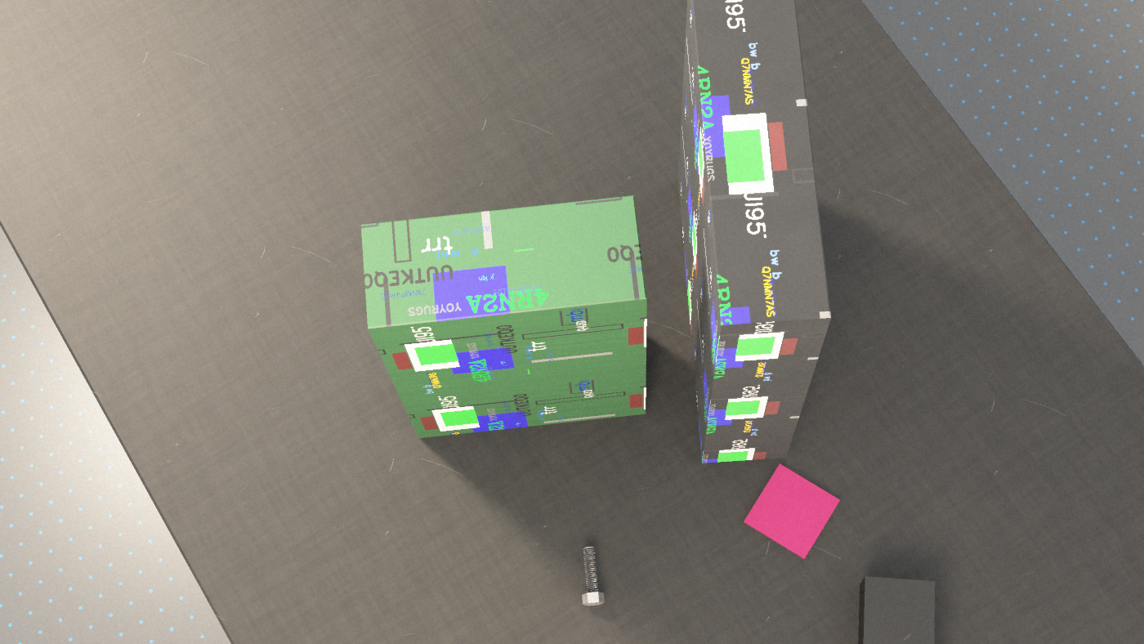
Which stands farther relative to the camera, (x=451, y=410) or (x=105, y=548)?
(x=105, y=548)

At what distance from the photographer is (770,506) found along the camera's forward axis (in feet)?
3.81

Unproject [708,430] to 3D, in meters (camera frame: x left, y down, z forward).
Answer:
(-0.086, 0.068, 1.094)

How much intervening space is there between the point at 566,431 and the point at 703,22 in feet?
1.12

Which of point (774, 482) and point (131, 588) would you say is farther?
point (131, 588)

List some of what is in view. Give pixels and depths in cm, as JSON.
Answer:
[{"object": "tile", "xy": [792, 511], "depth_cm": 116.0}]

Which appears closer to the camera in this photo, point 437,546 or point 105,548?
point 437,546

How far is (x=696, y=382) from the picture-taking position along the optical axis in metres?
1.17

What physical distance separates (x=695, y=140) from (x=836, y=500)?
0.958ft

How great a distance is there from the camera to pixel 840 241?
1.22 m

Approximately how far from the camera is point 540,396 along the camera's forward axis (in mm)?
1123

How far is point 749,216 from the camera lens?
0.92m

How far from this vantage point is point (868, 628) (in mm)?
1107

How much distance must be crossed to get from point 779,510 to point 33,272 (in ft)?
1.81

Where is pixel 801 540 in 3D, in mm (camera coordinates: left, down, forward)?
(-152, 145, 1153)

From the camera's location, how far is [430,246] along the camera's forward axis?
97.7 cm

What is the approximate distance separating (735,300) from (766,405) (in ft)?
0.54

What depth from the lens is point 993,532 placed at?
45.39 inches
